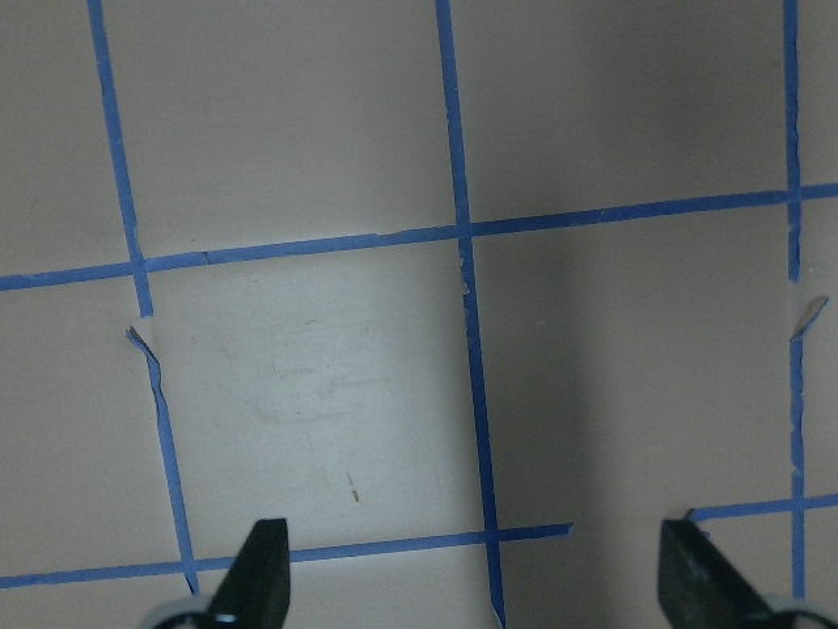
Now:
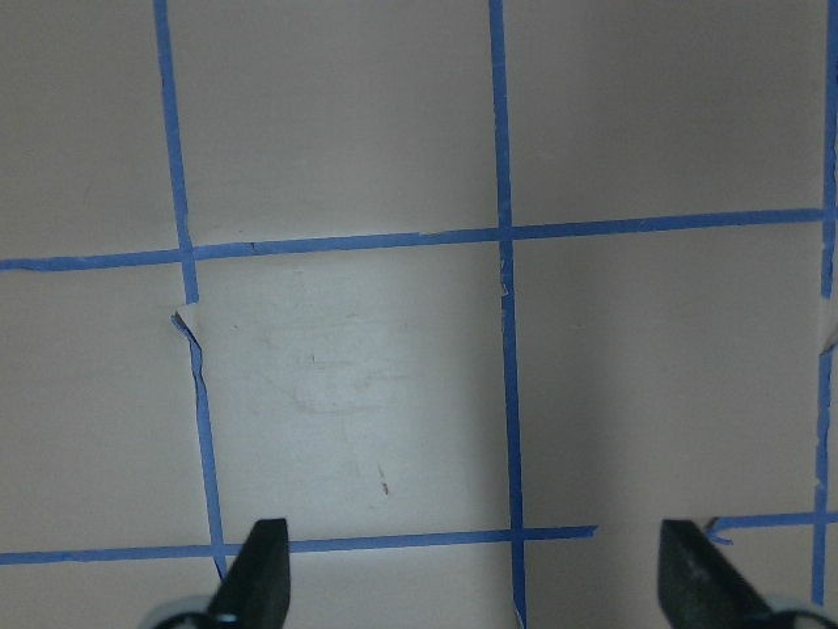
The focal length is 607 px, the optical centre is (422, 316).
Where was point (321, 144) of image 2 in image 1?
[270, 147]
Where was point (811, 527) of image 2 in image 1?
[789, 514]
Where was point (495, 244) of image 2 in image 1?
[454, 242]
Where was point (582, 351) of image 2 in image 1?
[548, 347]
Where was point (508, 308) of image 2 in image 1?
[471, 307]
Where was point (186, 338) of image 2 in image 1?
[143, 353]
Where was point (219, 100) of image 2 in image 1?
[162, 106]
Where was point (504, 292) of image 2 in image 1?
[466, 291]
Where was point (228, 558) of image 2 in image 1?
[199, 573]
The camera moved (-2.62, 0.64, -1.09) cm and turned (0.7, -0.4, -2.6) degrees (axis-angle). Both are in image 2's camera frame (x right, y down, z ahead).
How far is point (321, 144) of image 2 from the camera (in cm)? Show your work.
Same point in image 1: (270, 147)
Lens distortion: small
Without the rotation = (270, 147) rotated by (-0.7, 0.4, 2.6) degrees = (283, 149)
Parallax in x = 283 - 321 = -38 px
Pixels from centre = 283 - 422 = -139 px
Depth = (focal length · move right - pixels from centre · move ahead) / parallax = (607 · (-2.62) - (-139) · (-1.09)) / (-38) = (-1590.34 - 151.51) / (-38) = -1741.85 / (-38) = 45.8 cm
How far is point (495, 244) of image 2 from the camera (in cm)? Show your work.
Same point in image 1: (454, 242)
Lens distortion: small
Without the rotation = (454, 242) rotated by (-0.7, 0.4, 2.6) degrees = (461, 251)
Parallax in x = 461 - 495 = -34 px
Pixels from centre = 461 - 422 = 39 px
Depth = (focal length · move right - pixels from centre · move ahead) / parallax = (607 · (-2.62) - 39 · (-1.09)) / (-34) = (-1590.34 - (-42.51)) / (-34) = -1547.83 / (-34) = 45.5 cm
